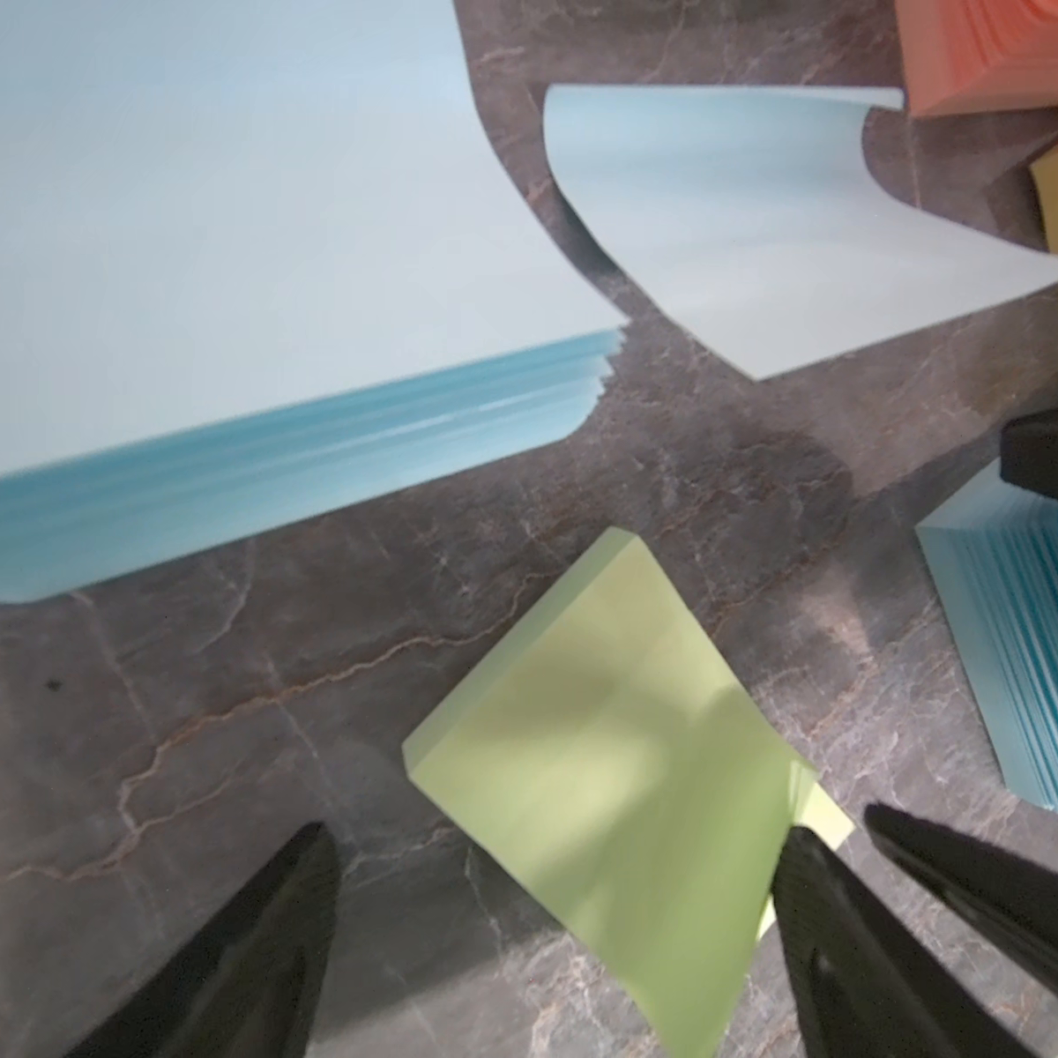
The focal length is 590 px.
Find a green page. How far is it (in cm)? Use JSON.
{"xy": [599, 755], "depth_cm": 10.3}
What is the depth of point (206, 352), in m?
0.063
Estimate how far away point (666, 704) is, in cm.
10.7
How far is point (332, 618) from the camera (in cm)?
9.5
